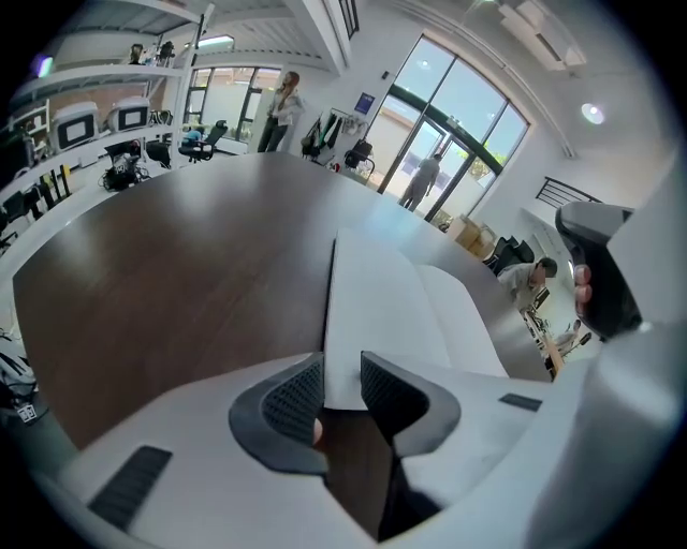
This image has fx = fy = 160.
What's the distance to the point at [235, 138] from the camera position? A rough figure will do. Spell it out.
Three hundred twenty-one centimetres
Say the depth of the point at [271, 156]. A rough figure will do. Spell it out.
Forty-four centimetres
camera to the point at [379, 138] distance pls
A rough figure will do. Spell it out.
Three hundred eleven centimetres
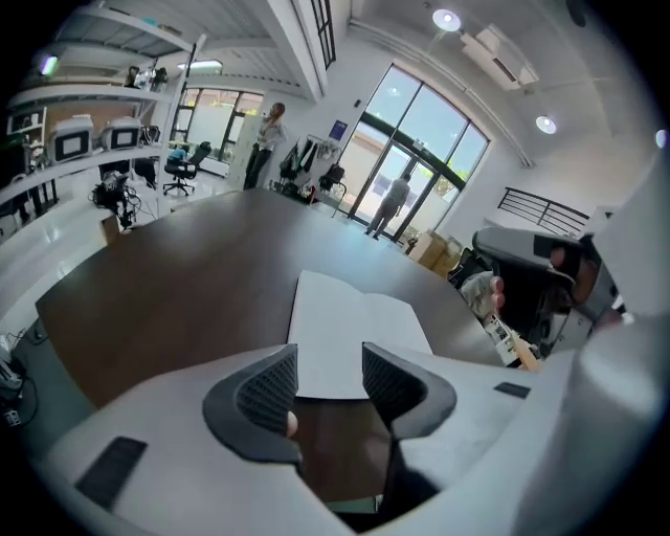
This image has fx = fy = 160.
What's the distance to the point at [384, 140] from the camera position? A rough figure will do. Spell it out.
Three hundred thirty centimetres
Say the depth of the point at [414, 251]. A rough figure will do. Spell it out.
Four hundred one centimetres
camera to the point at [348, 263] distance pls
A rough figure will do. Spell it out.
Forty-five centimetres
